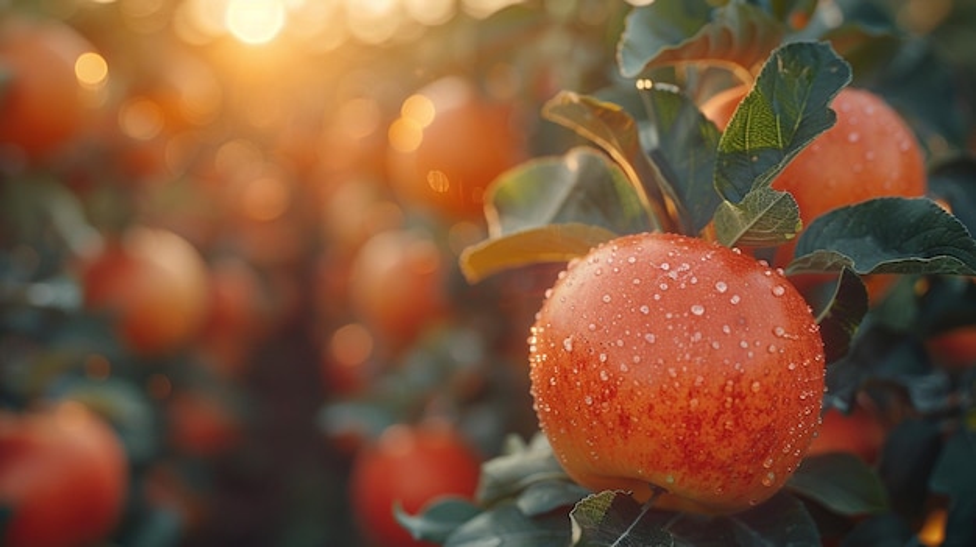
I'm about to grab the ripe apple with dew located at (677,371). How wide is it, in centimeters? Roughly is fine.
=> Roughly 7 cm.
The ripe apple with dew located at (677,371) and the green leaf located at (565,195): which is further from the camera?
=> The green leaf.
